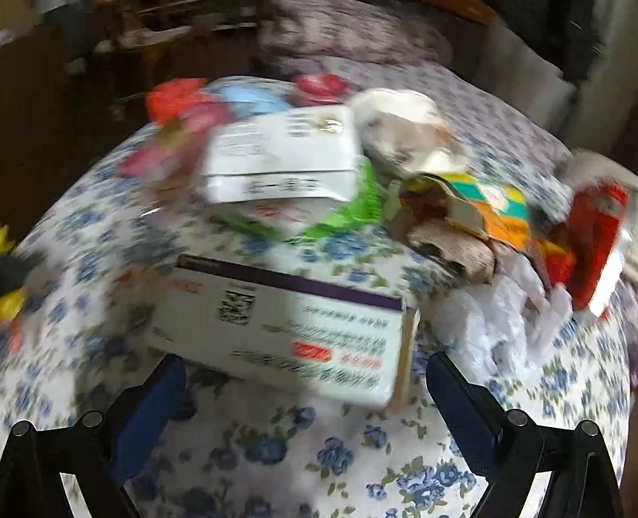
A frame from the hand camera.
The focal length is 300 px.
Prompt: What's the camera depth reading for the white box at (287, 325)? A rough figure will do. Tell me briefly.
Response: It's about 0.12 meters away.

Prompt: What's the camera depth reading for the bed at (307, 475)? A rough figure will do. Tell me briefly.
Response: It's about 0.10 meters away.

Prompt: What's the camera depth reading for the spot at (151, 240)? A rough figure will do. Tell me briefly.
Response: It's about 0.17 meters away.

